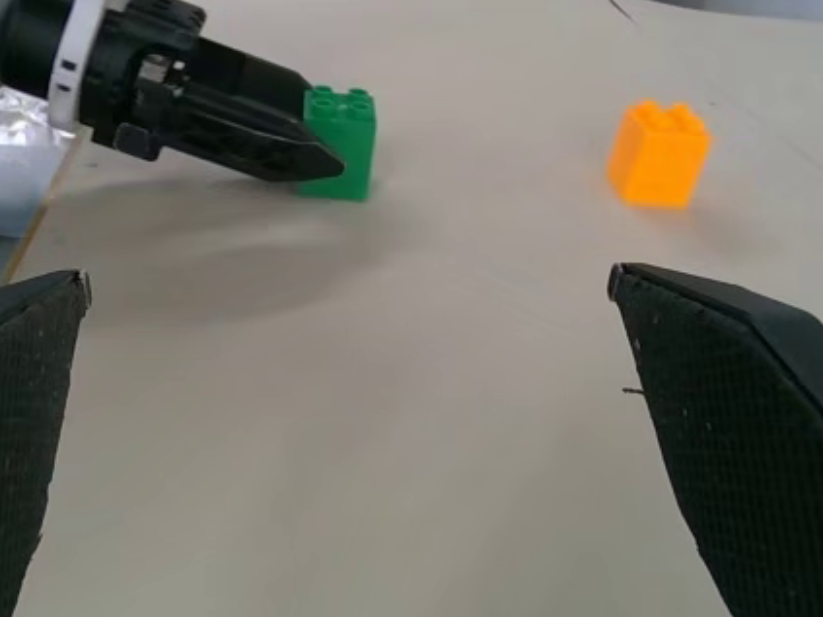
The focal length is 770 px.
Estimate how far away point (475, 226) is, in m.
0.329
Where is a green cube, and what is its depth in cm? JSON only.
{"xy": [341, 121], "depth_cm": 31.9}
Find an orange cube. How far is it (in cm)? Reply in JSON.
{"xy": [662, 150], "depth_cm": 34.4}
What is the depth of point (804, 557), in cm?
6.6
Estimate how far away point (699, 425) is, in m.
0.081
